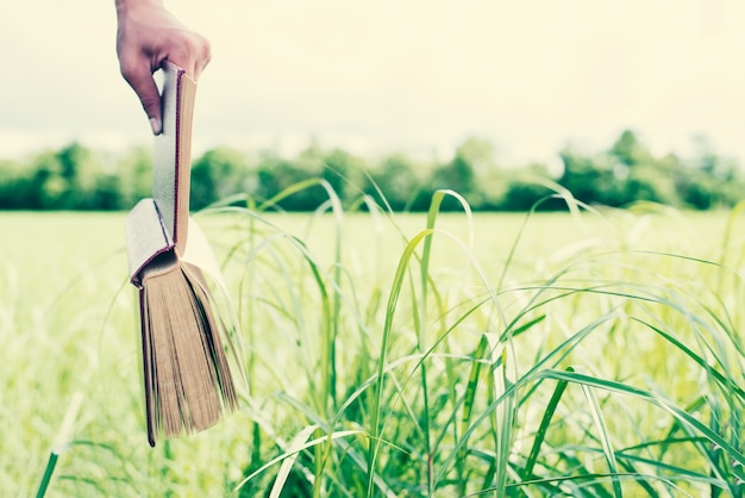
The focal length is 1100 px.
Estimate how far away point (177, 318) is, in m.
0.81
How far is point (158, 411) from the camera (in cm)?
81.4
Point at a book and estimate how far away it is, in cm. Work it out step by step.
Location: (176, 287)
Edge pixels: (166, 66), (183, 434)
Size in pixels = √((183 − 166)² + (434 − 66)²) = 368 px
Actual size ≈ 27.0 cm
Distance from the camera = focal length × actual size ÷ size in pixels = 1100 × 27.0 ÷ 368 = 80.7 cm
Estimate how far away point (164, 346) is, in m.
0.81
